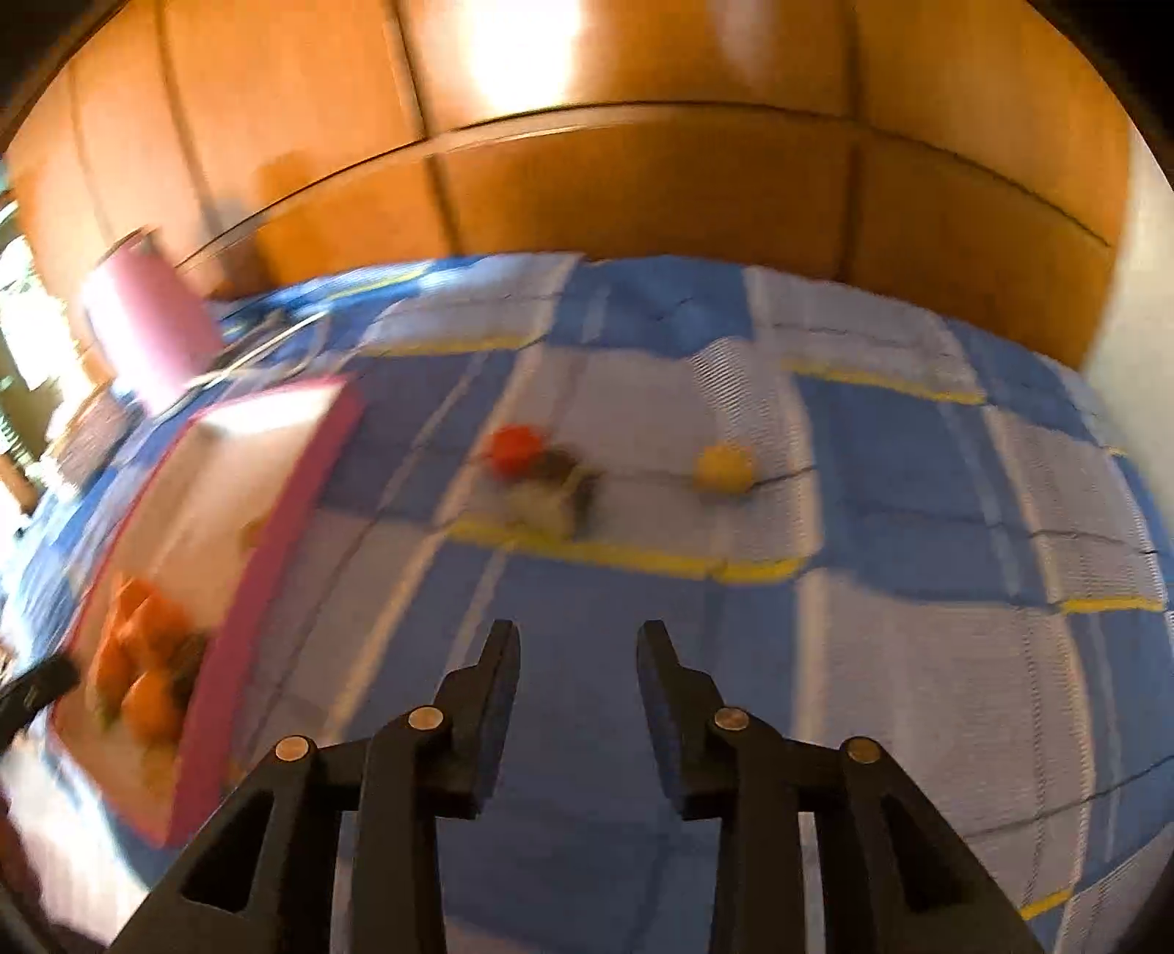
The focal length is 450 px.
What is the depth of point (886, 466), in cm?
20.2
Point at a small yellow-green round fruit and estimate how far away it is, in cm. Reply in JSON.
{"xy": [723, 465], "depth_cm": 19.8}
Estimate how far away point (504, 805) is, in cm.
12.9
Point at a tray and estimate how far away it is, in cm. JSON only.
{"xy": [254, 459], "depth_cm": 27.0}
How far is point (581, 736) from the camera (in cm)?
14.4
